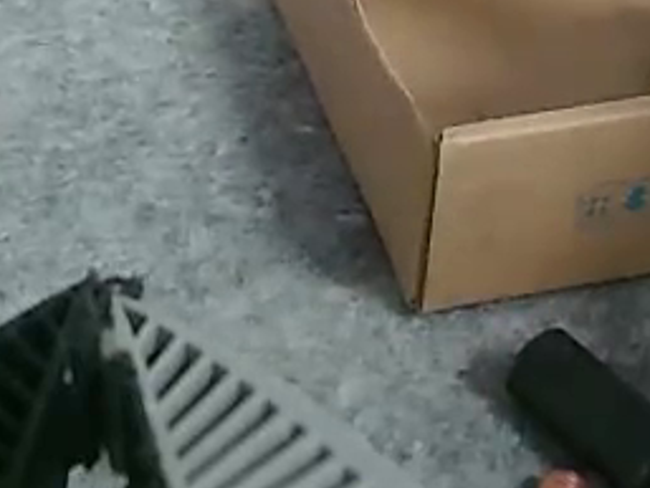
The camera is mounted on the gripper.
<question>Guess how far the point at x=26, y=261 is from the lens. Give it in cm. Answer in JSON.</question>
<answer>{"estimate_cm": 27.3}</answer>
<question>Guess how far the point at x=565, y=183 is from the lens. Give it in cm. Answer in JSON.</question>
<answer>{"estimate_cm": 24.3}</answer>
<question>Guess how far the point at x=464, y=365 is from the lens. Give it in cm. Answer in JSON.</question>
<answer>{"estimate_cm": 25.5}</answer>
